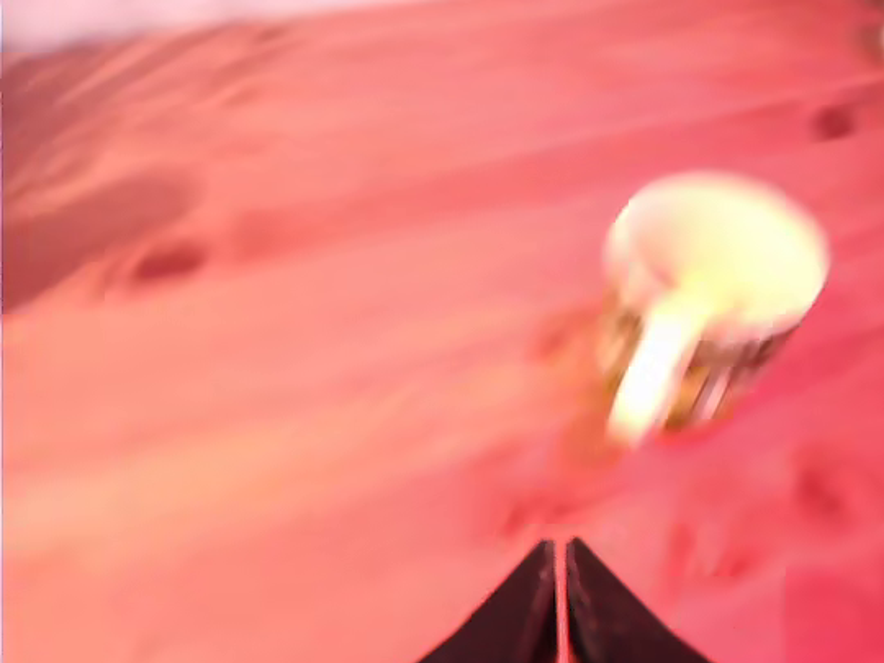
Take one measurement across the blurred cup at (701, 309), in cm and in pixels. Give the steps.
Real size: about 7.5 cm
Edges: (606, 305), (806, 315)
Apparent size = sqrt((806 - 606)^2 + (315 - 305)^2) = 200 px
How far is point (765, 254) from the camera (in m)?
0.296
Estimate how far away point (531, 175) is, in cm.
42.8
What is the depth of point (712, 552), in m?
0.300
